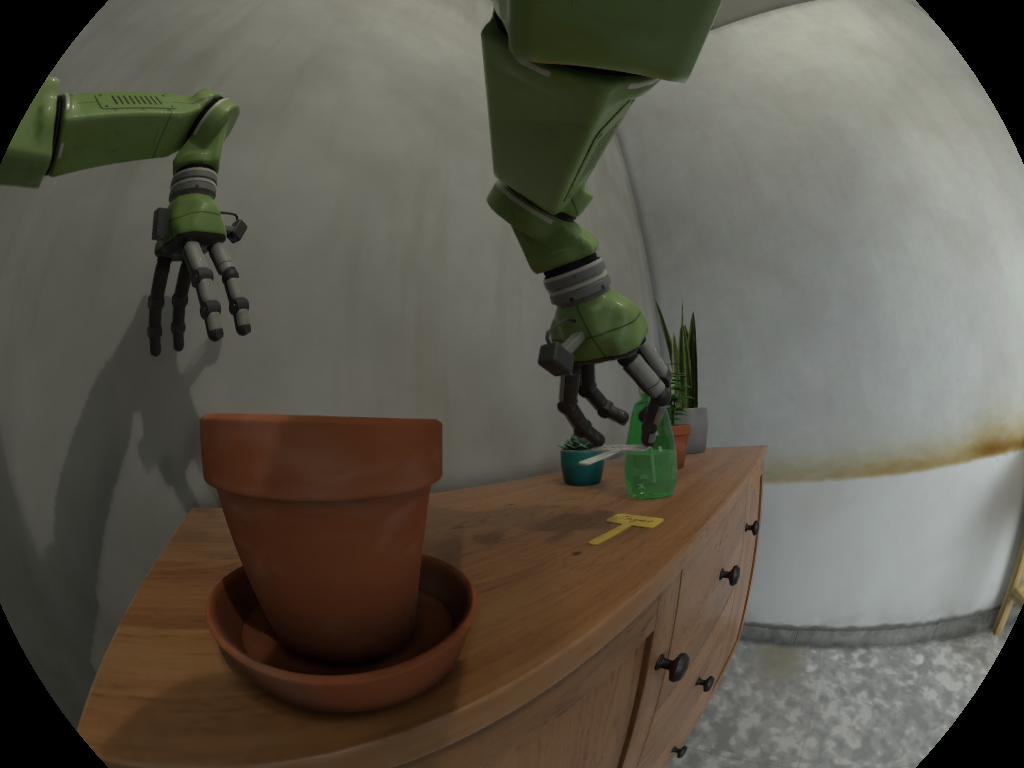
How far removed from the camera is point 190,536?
0.199 meters

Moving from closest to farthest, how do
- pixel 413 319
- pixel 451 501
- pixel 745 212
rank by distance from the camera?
pixel 451 501 → pixel 413 319 → pixel 745 212

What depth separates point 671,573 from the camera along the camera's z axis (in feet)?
0.724

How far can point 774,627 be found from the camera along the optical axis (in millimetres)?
761

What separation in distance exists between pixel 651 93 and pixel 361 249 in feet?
6.102

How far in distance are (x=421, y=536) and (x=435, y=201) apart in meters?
0.672

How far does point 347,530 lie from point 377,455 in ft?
0.101

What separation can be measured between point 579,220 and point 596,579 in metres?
1.043

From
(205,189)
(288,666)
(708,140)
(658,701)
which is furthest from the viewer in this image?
(708,140)

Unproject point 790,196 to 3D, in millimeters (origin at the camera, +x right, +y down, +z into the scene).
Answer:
(1073, -722, 831)

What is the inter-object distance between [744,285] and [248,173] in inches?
58.05

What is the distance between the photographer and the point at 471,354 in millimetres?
650

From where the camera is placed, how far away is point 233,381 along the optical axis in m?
0.358

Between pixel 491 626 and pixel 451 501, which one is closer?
pixel 491 626

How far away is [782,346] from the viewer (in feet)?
2.991

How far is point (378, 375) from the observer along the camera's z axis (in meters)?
0.518

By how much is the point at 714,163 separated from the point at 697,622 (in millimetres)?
1612

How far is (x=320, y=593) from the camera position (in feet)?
0.312

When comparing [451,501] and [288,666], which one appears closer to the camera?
[288,666]

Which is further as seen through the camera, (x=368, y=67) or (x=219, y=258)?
(x=368, y=67)

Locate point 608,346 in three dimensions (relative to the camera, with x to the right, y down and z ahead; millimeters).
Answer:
(83, -32, 278)

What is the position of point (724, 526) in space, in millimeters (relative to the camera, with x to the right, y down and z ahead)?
(317, 213, 401)

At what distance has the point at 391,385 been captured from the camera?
1.744 feet
